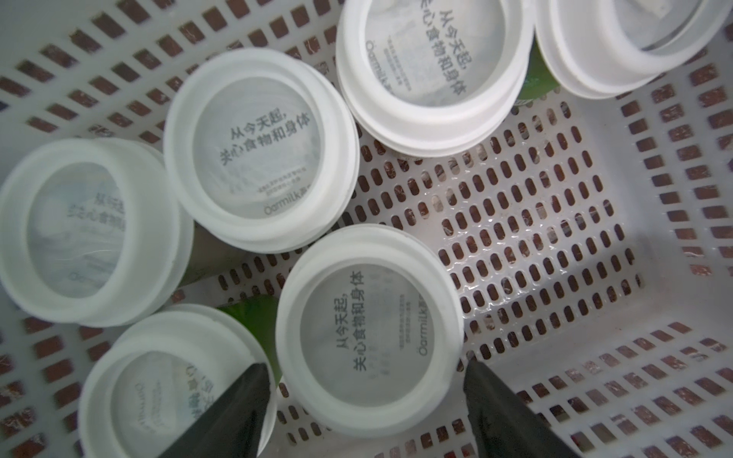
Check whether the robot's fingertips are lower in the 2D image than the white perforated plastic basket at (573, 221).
Yes.
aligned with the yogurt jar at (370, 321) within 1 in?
Yes.
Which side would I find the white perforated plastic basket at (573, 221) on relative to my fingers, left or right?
Right.
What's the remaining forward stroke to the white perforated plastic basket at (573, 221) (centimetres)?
8.4 cm.
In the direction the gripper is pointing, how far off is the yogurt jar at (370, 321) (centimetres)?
0.9 cm.
